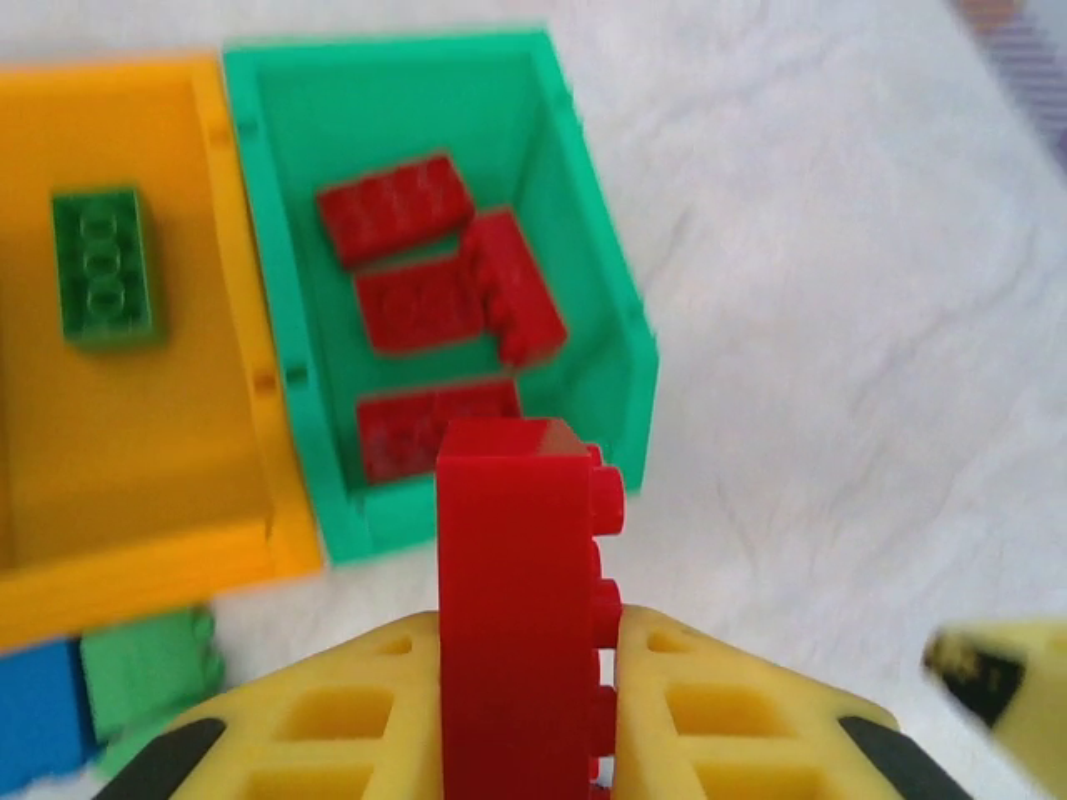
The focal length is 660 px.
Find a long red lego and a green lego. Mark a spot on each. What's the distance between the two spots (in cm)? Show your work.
Long red lego: pixel (402, 425), depth ≈ 25.3 cm
Green lego: pixel (109, 284), depth ≈ 25.1 cm
Offset across the image ≈ 12.6 cm
Depth offset = 25.3 - 25.1 = 0.2 cm
Distance = √(offset across the image² + depth offset²) = √(12.6² + 0.2²) = 12.6 cm
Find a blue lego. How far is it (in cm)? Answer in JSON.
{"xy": [45, 729], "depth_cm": 20.3}
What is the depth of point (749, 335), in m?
0.32
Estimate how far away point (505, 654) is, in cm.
7.6
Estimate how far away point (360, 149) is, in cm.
27.6
